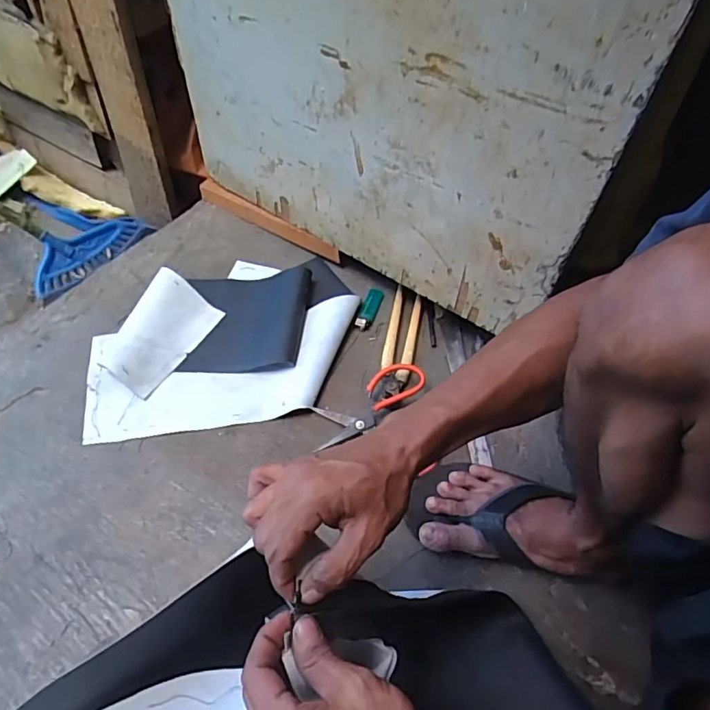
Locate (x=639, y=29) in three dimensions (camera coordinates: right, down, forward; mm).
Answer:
(222, -255, 416)

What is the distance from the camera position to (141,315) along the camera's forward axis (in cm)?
73.0

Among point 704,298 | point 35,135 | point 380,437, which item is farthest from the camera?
point 35,135

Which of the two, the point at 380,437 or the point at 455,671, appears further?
the point at 455,671

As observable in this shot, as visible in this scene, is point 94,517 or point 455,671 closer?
point 455,671

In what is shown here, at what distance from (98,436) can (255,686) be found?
45.0 cm

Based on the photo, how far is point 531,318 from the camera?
17.19 inches

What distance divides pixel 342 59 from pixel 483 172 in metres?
0.206

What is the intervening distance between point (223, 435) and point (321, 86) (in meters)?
0.446

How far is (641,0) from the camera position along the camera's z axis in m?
0.404

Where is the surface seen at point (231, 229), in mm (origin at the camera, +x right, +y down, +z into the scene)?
(-211, -213, 890)

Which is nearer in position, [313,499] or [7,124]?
[313,499]

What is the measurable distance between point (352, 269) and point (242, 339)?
0.715ft

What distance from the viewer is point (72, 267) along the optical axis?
0.909 m

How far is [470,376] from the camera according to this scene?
0.415 metres

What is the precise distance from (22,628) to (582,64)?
0.757 m

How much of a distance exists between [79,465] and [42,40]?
678 mm

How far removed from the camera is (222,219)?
2.959ft

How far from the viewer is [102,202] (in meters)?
1.056

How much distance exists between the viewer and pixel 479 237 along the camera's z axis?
0.644 m

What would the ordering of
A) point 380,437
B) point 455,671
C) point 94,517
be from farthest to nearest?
1. point 94,517
2. point 455,671
3. point 380,437

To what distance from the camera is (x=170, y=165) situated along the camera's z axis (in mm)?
926

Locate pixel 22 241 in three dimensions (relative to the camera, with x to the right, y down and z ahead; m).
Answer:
(-0.639, -0.218, 0.999)
